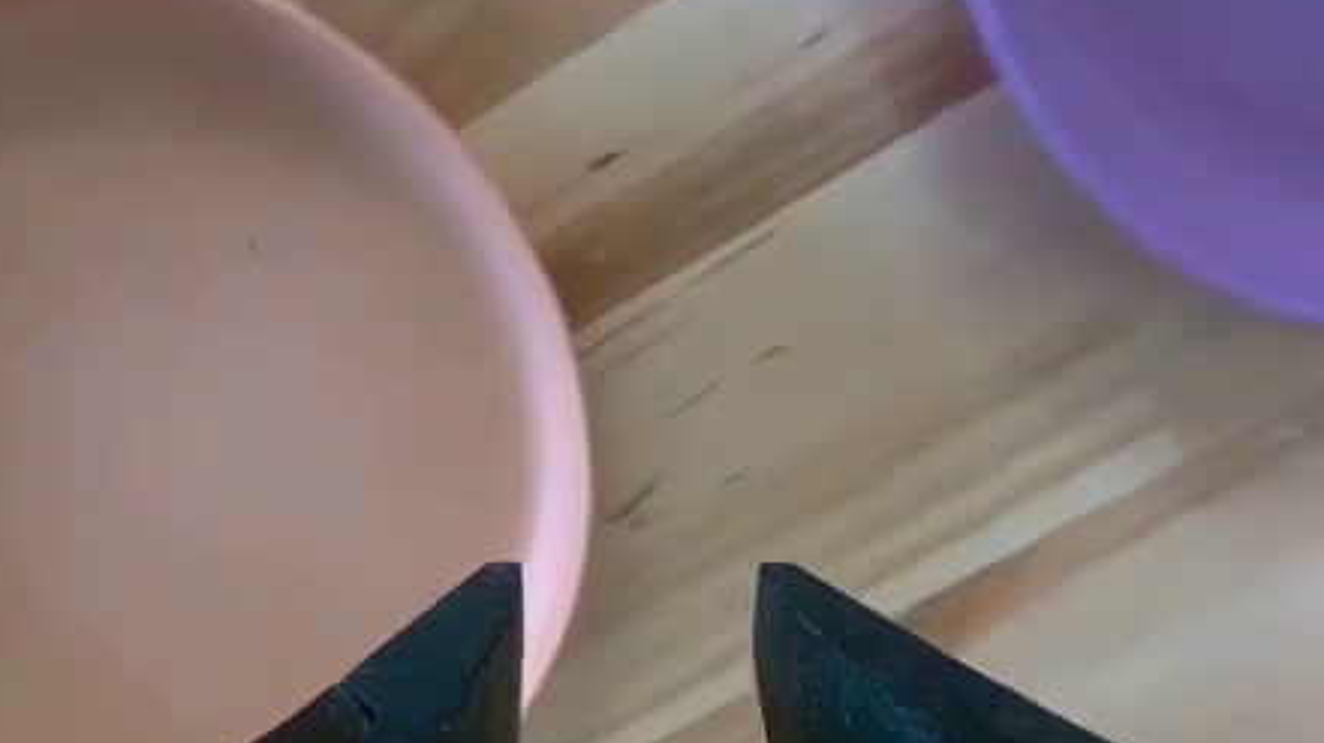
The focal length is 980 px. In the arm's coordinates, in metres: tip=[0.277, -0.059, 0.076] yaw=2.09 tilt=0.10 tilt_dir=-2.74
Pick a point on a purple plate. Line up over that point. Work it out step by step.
Purple plate: at (1256, 37)
Where the gripper would land: (609, 423)
Gap right in the image ≈ 0.116 m
Gap up in the image ≈ 0.073 m
Image right, in the arm's axes = (cos(yaw), sin(yaw)) = (cos(2.09), sin(2.09)) = (-0.496, 0.868)
Image up, in the arm's axes = (-sin(yaw), cos(yaw)) = (-0.868, -0.496)
Move = gap right × image right + gap up × image up = 0.116 × (-0.496, 0.868) + 0.073 × (-0.868, -0.496) = (-0.121, 0.064) m
New position = tip + move = (0.277, -0.059) + (-0.121, 0.064) = (0.156, 0.005) m
Length of the move = √((-0.121)² + 0.064²) = 0.137 m
Lined up before moving (within 0.02 m)? 0.137 ≥ 0.02, so no
